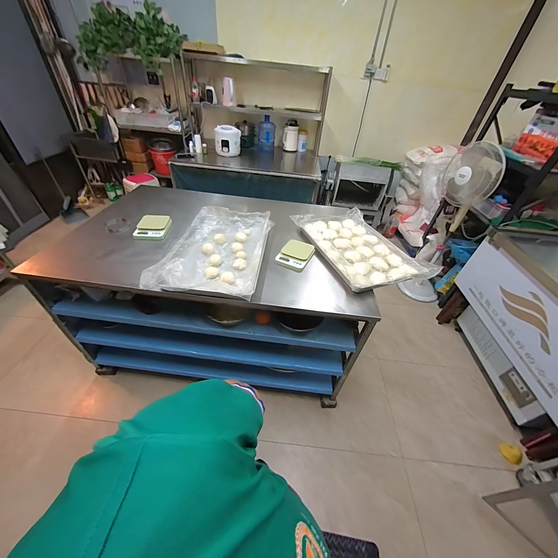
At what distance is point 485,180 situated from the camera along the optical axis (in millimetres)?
1729

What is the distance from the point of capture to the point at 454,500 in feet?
4.135

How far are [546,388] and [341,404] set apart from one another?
42.47 inches

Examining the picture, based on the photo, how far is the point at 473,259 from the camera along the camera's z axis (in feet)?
6.121

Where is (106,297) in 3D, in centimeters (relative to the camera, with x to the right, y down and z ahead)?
(-91.7, 10.0, 126.5)

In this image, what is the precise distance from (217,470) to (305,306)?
2.733 feet

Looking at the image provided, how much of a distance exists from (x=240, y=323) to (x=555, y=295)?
170.5 centimetres

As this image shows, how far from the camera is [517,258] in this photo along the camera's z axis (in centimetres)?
155.0

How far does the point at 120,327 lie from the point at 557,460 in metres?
2.429

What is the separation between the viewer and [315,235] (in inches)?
52.99

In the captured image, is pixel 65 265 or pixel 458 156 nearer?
pixel 65 265

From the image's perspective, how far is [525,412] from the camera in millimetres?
1421

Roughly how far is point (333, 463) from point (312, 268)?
1088mm

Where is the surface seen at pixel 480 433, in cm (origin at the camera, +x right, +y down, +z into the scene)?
(126.4, 96.5, 149.3)

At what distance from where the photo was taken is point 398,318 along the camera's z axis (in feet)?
6.829

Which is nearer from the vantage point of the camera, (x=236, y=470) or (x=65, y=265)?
(x=236, y=470)

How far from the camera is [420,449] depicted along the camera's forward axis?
1.457 metres

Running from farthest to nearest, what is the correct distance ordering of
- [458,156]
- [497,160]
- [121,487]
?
[458,156] > [497,160] > [121,487]

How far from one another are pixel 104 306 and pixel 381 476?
5.723 feet

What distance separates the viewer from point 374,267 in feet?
3.831

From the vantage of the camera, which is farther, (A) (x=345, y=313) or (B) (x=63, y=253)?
(B) (x=63, y=253)

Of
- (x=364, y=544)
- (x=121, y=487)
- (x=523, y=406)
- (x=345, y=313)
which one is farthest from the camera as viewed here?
(x=523, y=406)

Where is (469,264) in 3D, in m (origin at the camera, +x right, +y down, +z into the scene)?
(1.511, -0.114, 1.888)
